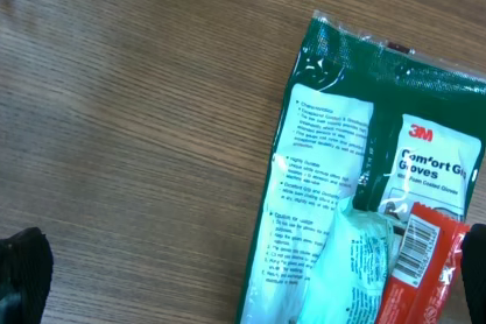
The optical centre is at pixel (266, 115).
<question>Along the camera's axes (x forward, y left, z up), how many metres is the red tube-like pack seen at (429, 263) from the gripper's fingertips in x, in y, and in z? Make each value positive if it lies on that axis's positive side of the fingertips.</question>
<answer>0.091, -0.082, -0.040</answer>
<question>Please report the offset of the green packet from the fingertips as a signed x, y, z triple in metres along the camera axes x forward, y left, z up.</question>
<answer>0.134, -0.069, 0.017</answer>
